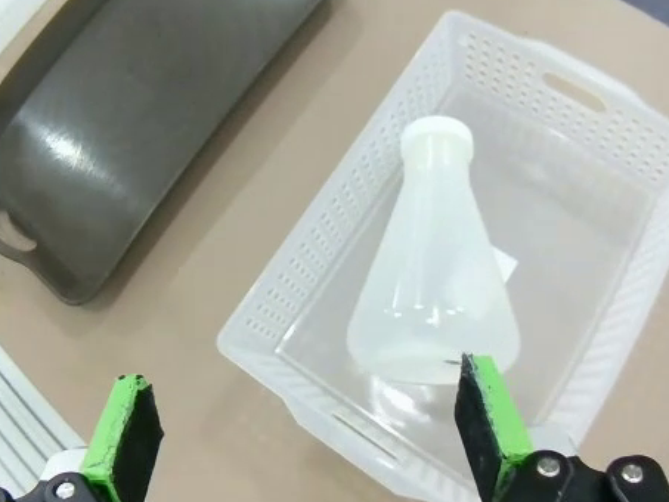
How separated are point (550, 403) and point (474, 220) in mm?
139

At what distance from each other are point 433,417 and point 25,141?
1.551ft

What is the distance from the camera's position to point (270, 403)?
1.234 feet

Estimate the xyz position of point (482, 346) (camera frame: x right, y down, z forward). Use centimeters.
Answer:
(8.0, 5.1, 27.9)

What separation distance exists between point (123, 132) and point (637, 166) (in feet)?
1.442

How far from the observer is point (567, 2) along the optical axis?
427 mm

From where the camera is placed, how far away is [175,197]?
17.19 inches

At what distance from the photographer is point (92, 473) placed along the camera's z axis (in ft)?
0.302

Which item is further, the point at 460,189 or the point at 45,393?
the point at 45,393

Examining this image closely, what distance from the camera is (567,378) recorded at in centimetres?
34.1

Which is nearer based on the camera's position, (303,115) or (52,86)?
(303,115)

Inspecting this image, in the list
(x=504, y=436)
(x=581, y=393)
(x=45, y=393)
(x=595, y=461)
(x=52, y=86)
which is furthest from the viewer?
(x=52, y=86)

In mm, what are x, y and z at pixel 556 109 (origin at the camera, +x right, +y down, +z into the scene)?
(167, -105, 371)

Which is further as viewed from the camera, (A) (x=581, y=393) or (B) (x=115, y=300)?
(B) (x=115, y=300)

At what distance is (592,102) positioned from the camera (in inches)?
15.08

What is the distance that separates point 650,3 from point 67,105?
166.6cm

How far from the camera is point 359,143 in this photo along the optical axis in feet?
1.115

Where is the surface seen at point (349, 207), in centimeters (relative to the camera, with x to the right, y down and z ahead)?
(1.0, -3.0, 36.9)

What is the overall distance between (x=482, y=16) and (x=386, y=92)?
0.118 meters

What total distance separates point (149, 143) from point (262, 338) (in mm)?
216

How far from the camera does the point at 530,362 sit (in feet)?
1.153

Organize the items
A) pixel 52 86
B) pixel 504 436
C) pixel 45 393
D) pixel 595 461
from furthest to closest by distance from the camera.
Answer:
pixel 52 86 → pixel 45 393 → pixel 595 461 → pixel 504 436

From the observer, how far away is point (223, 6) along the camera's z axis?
0.486m
